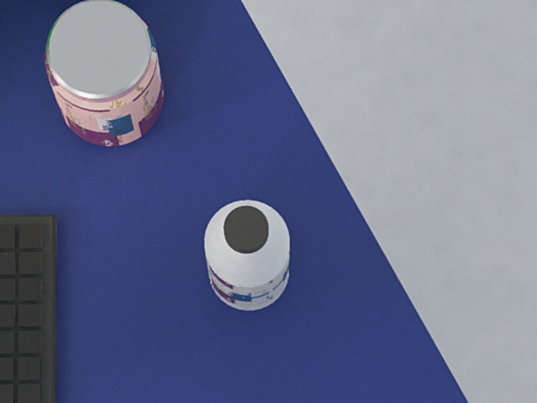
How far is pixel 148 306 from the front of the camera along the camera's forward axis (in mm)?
1549

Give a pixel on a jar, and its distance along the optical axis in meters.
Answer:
[104, 72], 1.464 meters

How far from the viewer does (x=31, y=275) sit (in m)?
1.540

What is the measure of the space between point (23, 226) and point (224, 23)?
214 mm

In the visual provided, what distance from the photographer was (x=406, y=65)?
2.274 meters

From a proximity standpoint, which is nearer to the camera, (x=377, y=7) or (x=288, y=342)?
(x=288, y=342)

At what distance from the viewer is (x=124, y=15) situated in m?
1.474

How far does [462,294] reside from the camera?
221.6cm

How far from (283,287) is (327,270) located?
3.8 centimetres

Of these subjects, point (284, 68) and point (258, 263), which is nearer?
point (258, 263)

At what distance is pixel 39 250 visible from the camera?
1544mm

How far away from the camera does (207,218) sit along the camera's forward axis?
1.564 metres

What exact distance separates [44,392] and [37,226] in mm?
120

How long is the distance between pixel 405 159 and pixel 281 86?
67.8 cm

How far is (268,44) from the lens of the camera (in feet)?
7.482

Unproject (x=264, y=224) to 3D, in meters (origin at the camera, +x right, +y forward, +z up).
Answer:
(-0.002, 1.419, -0.015)

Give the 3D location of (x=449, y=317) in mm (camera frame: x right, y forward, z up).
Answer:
(185, 2211, -119)

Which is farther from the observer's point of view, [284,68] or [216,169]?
[284,68]
